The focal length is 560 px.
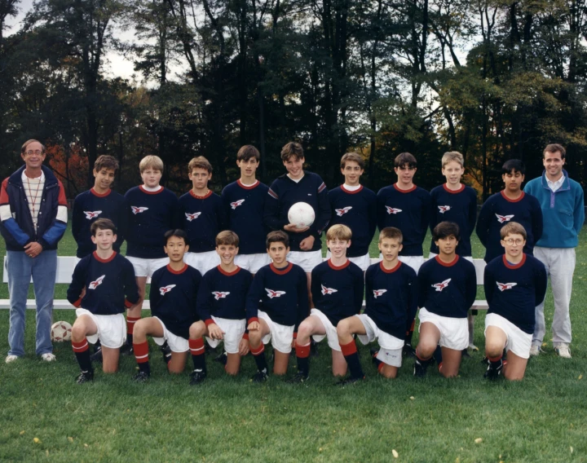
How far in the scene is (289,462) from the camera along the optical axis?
11.5 ft

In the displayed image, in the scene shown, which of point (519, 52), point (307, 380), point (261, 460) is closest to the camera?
point (261, 460)

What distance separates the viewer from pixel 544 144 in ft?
91.4

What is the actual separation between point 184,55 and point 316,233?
2585 cm

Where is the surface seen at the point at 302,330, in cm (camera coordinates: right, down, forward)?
(8, 88, 500)

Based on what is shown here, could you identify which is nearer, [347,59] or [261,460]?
[261,460]

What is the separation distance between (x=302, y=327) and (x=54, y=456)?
2.22 meters

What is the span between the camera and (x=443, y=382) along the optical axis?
4918mm

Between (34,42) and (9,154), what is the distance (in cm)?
645

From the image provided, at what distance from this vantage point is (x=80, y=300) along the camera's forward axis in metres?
5.50

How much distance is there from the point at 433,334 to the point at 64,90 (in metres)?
33.5

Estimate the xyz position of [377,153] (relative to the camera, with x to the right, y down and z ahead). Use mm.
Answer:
(4758, -4391, 31844)

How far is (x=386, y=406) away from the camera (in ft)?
14.4

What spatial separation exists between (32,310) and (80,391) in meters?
3.88

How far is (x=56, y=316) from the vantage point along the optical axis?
7.85 metres

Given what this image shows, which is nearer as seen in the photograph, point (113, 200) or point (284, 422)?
point (284, 422)

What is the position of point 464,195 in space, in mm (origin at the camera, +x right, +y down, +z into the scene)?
(1726, -367, 5707)

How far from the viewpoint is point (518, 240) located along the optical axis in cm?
503

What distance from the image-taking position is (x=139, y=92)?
3803cm

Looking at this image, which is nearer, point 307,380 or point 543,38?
point 307,380

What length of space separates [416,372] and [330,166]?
24.6 meters

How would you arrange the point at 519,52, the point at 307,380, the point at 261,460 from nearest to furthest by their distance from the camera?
1. the point at 261,460
2. the point at 307,380
3. the point at 519,52

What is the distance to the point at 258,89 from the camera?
29.4m
